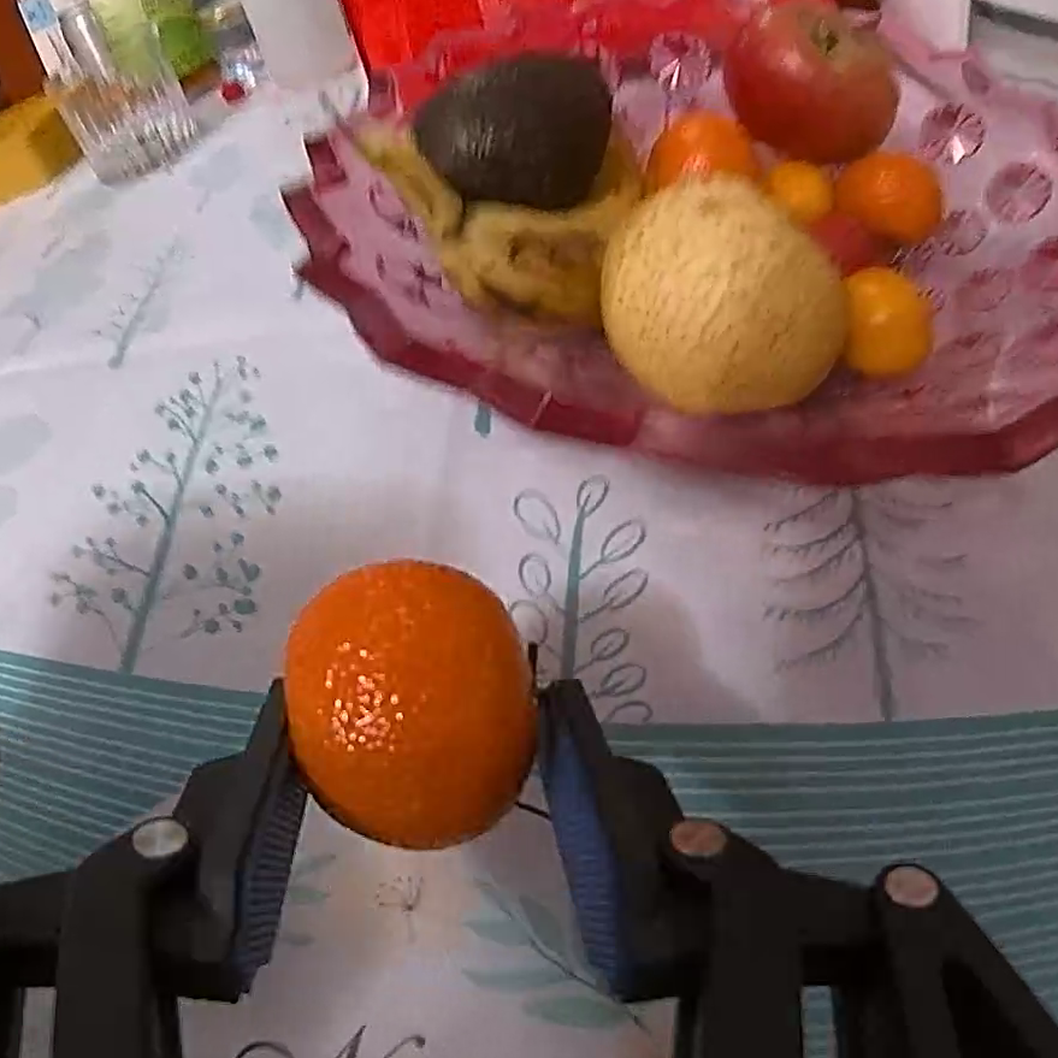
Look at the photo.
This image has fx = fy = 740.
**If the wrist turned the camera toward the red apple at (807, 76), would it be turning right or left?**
right

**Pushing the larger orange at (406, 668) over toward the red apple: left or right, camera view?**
right

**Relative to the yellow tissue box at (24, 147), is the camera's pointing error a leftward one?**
no

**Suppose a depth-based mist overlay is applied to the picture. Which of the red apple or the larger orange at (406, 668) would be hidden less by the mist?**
the larger orange

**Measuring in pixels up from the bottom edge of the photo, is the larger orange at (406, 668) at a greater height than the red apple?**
no

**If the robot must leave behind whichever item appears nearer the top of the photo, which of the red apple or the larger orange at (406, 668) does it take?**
the larger orange

